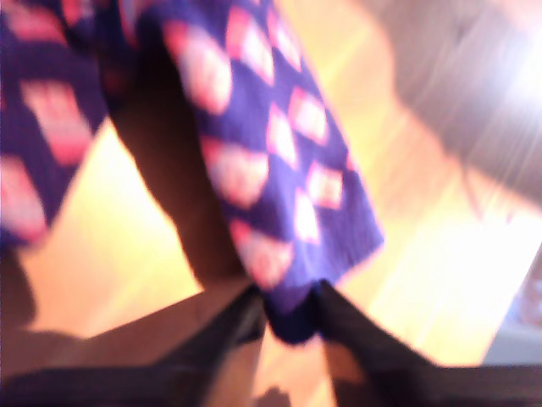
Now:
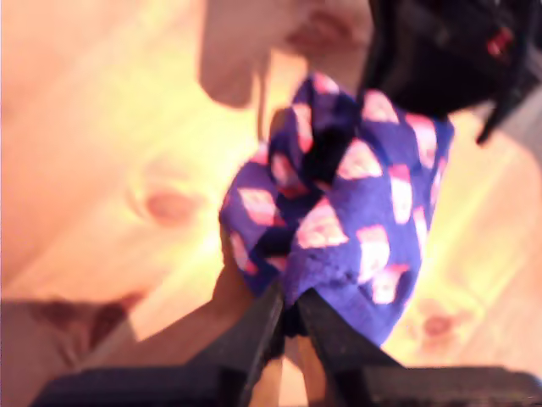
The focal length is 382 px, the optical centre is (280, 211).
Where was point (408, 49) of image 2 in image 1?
moved
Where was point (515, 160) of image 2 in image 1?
[369, 44]
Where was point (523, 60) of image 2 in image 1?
moved
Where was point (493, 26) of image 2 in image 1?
moved
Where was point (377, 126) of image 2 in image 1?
out of view
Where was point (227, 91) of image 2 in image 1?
out of view
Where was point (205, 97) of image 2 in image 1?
out of view
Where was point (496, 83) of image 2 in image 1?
moved
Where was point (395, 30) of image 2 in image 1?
moved
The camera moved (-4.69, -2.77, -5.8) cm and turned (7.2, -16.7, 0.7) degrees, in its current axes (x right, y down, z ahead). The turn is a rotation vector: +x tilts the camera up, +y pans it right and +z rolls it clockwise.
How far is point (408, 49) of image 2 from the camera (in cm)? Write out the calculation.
Match in image 1: it moved, so can't triangulate
Depth ≈ 15.9 cm
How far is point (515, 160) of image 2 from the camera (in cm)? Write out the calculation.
Match in image 1: (369, 44)
Lens distortion: small
Corrected for the turn = (369, 44) rotated by (-7.2, 16.7, -0.7) degrees = (489, 81)
Shift in y = 81 − 160 = -79 px
Pixels from centre = 81 − 211 = -130 px
Depth = (focal length × move down − pixels from centre × move ahead) / shift = (382 × (-2.77) − (-130) × (-5.8)) / (-79) = (-1058.14 − 754) / (-79) = -1812.14 / (-79) = 22.9 cm
